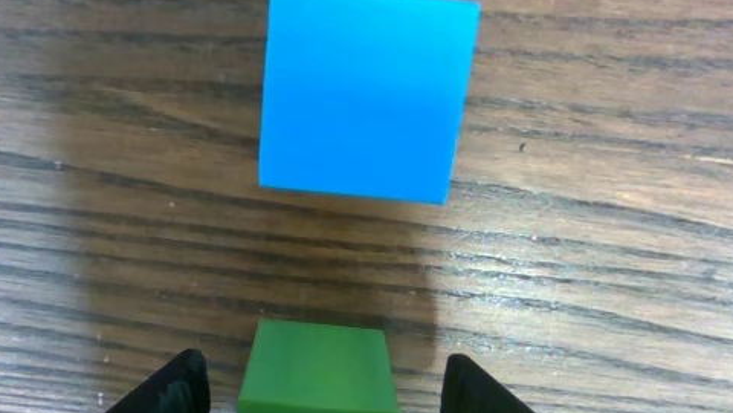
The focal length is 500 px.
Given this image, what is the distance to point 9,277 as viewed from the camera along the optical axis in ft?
0.31

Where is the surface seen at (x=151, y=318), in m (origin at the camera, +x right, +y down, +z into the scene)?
(-0.044, 0.023, 0.098)

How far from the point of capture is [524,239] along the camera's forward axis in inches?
3.94

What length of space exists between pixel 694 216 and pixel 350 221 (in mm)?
66

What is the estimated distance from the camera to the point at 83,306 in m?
0.10

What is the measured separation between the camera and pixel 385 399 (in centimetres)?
8.1

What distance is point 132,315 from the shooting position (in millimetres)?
98

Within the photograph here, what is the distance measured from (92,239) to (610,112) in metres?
0.10

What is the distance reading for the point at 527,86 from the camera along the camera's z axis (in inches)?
3.62

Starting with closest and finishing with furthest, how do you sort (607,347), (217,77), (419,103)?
(419,103)
(217,77)
(607,347)

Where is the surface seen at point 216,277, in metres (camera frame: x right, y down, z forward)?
(-0.030, 0.014, 0.097)

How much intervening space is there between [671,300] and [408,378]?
0.183ft

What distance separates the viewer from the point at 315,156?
6.5 centimetres

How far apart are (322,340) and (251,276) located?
0.02 m

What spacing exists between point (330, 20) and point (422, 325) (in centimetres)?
6.5

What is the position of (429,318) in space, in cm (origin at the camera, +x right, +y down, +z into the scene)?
(1.3, 2.3, 10.3)

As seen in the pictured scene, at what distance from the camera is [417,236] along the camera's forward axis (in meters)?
0.10

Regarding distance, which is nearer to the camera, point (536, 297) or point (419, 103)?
point (419, 103)

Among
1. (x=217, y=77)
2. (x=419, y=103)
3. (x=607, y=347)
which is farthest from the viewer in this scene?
(x=607, y=347)

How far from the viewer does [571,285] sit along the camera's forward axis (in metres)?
0.10

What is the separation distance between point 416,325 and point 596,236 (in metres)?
0.04
